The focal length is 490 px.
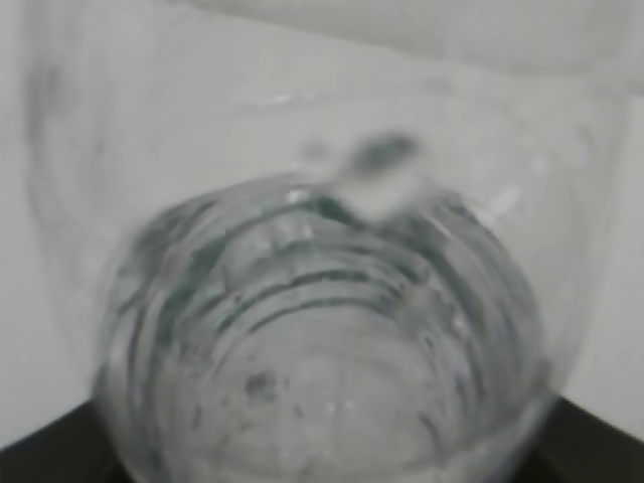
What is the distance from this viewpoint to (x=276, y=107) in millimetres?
337

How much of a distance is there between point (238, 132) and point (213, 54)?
0.116 meters

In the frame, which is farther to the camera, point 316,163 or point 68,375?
point 316,163

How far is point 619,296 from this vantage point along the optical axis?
225 mm

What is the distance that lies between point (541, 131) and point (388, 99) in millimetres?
105

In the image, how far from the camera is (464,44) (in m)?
0.408

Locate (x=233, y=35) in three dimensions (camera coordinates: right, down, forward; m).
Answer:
(-0.077, -0.159, 0.422)

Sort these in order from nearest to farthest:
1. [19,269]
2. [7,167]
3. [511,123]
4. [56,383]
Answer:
[56,383]
[19,269]
[7,167]
[511,123]

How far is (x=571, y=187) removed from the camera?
0.937 feet

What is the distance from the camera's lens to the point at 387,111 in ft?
1.117

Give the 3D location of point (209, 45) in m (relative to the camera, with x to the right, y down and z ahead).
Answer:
(-0.093, -0.144, 0.404)

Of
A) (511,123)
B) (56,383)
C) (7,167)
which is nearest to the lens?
(56,383)

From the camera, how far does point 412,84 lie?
37.4cm

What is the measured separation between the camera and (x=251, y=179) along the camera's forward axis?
27.5cm

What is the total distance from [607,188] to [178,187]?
0.242m

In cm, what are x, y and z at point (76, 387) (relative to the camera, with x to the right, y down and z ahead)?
(-8.9, 5.9, 17.9)

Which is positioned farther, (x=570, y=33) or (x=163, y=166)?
(x=570, y=33)

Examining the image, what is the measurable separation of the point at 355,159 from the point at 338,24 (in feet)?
0.648

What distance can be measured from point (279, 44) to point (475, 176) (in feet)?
0.704

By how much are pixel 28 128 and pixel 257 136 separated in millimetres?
137

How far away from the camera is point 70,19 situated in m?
0.429

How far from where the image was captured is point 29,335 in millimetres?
194

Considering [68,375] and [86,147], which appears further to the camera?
[86,147]
